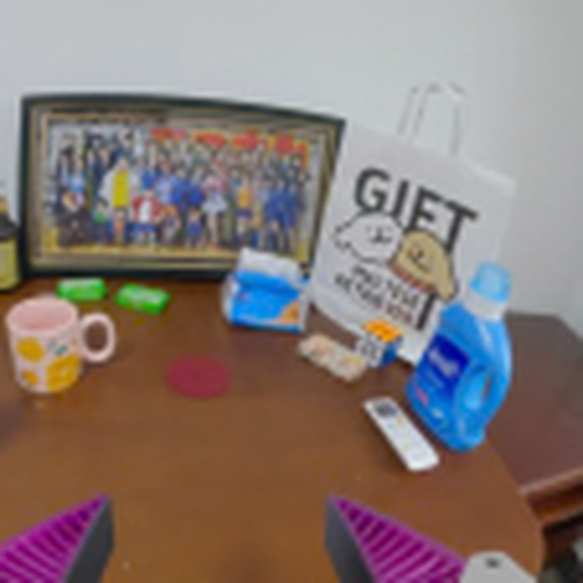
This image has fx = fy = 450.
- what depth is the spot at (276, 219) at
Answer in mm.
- 900 mm
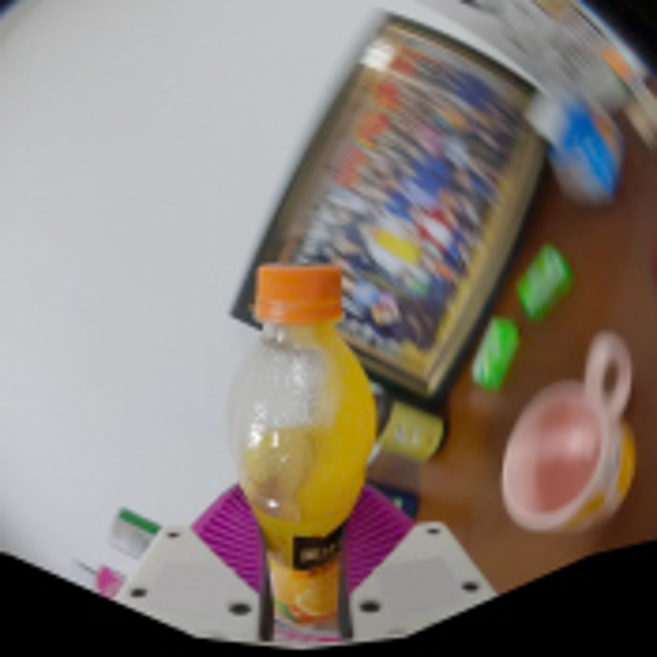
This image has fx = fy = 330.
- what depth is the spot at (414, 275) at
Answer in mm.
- 459 mm
